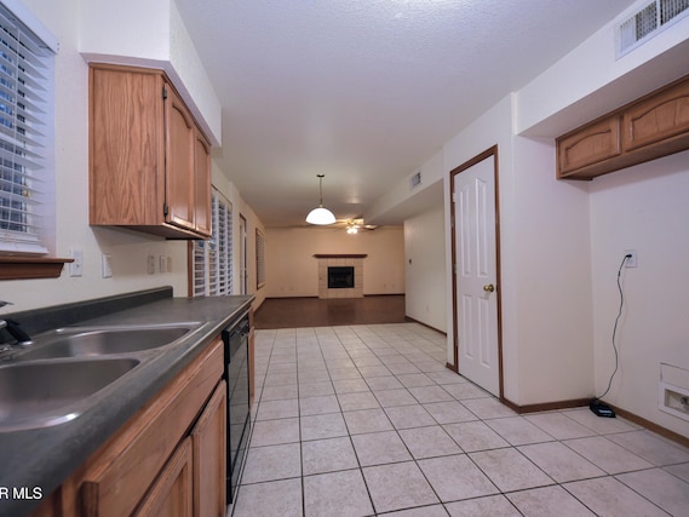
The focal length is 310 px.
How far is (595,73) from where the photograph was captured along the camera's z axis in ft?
5.74

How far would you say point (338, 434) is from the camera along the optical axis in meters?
2.09

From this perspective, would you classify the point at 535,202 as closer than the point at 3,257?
No

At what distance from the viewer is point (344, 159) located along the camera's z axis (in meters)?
3.69

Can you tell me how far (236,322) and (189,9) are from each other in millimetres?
1610

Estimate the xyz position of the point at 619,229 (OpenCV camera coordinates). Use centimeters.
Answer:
(204, -21, 228)

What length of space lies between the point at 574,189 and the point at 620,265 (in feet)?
2.19

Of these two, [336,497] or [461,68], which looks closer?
[336,497]

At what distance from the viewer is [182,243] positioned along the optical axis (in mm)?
2753

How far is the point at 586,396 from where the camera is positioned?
2472mm

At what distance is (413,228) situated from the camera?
6.16 m

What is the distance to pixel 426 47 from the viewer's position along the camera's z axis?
1.83 m

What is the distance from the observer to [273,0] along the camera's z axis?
4.91 feet

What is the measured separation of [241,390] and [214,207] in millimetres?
2560

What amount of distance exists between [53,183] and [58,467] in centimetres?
129

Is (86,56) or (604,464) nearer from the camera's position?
(86,56)

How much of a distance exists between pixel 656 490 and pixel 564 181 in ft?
6.57

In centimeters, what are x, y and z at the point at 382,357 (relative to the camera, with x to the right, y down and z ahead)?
(46, 122, 379)

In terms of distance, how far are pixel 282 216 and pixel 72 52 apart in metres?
6.29

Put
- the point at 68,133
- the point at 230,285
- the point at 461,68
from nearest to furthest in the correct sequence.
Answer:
the point at 68,133 → the point at 461,68 → the point at 230,285

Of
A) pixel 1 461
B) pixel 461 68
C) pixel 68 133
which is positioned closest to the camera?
pixel 1 461

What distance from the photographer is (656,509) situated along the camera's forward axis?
1.43 meters

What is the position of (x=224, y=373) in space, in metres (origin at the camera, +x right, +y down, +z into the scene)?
(-0.56, 0.54, 1.43)
